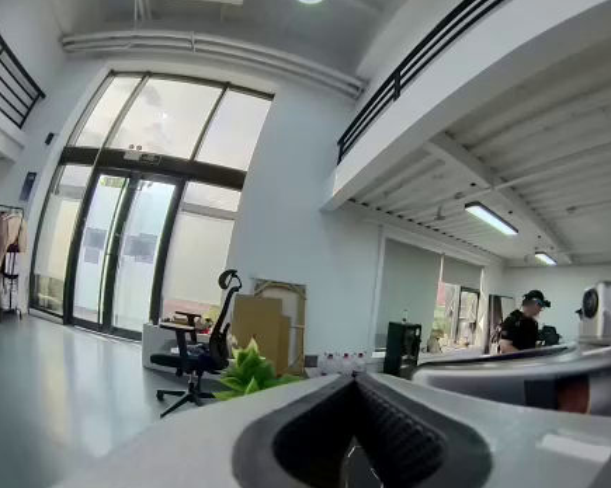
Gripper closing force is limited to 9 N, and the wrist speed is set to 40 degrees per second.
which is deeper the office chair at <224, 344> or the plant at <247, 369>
the office chair
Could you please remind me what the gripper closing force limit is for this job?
The gripper closing force is limited to 9 N.
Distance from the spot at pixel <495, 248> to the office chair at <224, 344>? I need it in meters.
~5.5 m
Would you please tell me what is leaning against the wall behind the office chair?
Brown, cardboard-like panels and a framed board are leaning against the wall behind the chair.
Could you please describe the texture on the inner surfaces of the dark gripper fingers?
A textured grid of small raised bumps
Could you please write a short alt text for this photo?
A wide-angle view of a bright, high-ceilinged workspace with tall glass doors, an office chair and a person wearing dark clothes.
